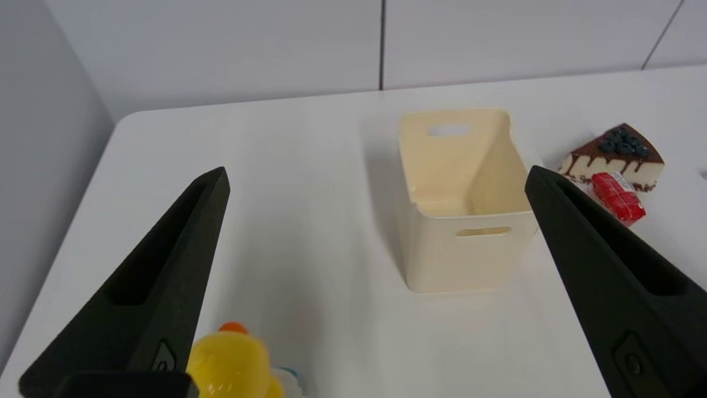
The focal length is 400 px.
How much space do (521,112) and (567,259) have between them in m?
0.491

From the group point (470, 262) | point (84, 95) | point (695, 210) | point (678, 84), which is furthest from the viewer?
point (678, 84)

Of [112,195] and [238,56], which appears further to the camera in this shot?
[238,56]

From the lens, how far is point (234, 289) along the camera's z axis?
374 millimetres

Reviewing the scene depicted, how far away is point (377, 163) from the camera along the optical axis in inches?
18.92

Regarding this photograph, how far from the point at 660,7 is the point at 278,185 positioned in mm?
569

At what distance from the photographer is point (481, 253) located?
0.312 meters

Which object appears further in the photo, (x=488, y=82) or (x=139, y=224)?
(x=488, y=82)

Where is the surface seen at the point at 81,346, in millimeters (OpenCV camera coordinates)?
(-45, 24, 65)

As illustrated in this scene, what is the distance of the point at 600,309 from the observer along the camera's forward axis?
0.087 m

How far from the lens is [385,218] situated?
0.425 m

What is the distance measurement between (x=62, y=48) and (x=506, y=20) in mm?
566

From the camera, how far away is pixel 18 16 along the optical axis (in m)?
0.407

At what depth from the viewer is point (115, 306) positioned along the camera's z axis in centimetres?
7.2

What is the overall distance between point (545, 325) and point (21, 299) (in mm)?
484

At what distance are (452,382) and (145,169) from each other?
0.417 meters

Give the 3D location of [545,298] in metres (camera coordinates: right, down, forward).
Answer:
(0.175, 0.091, 0.360)

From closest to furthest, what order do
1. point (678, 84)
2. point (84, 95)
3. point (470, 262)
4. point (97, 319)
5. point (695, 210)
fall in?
point (97, 319)
point (470, 262)
point (695, 210)
point (84, 95)
point (678, 84)

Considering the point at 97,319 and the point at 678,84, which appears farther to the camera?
the point at 678,84

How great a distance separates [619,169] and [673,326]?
1.398ft

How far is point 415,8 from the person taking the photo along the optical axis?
1.642 ft

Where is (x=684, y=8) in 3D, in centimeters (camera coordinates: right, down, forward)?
(45.5, -26.3, 53.8)

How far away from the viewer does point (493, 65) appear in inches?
22.58
